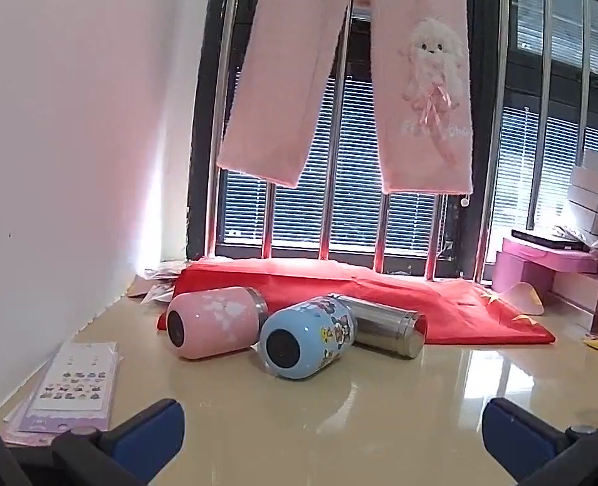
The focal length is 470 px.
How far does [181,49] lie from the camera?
1.057m

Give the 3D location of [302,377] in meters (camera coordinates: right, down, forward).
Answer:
(0.003, 0.151, 0.514)

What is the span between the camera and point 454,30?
93.0 centimetres

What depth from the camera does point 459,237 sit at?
1.161 metres

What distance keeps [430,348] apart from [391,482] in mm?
340

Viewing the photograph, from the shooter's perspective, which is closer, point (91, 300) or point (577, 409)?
point (577, 409)

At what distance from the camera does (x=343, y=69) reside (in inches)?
39.57

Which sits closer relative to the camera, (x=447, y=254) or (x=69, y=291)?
(x=69, y=291)

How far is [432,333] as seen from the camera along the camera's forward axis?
705 millimetres

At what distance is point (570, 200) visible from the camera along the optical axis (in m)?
1.028

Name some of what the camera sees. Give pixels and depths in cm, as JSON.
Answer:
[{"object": "beige table", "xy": [336, 433], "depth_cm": 41.4}, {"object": "sticker sheet", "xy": [76, 385], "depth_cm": 45.1}, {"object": "blue cartoon cup", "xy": [306, 336], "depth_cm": 50.2}, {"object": "steel cup", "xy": [387, 332], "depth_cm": 60.8}, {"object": "red cloth", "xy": [389, 288], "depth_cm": 85.7}, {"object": "pink cup", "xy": [210, 324], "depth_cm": 54.2}]

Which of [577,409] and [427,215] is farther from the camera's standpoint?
[427,215]

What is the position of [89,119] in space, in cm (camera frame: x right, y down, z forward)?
(-30.0, -18.1, 60.8)

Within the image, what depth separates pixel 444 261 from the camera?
1.164 meters

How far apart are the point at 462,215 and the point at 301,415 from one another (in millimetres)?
857

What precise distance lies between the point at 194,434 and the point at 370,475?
16.2cm

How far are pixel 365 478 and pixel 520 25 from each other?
1209mm

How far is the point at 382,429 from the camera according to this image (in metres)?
0.424
